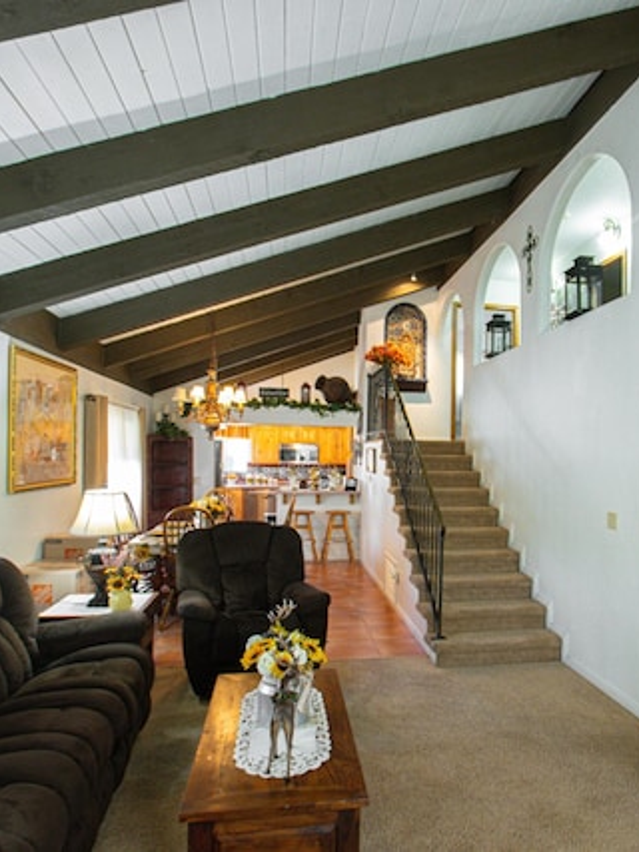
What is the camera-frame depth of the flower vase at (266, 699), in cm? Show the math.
Opposite edges: (268, 678), (259, 726)
True size parallel to the image plane ≈ 19.6 cm
Apparent size = √((268 - 259)² + (726 - 678)²) = 49 px
Focal length ≈ 570 px
Depth = focal length · true size / apparent size = 570 · 19.6 / 49 = 228.0 cm
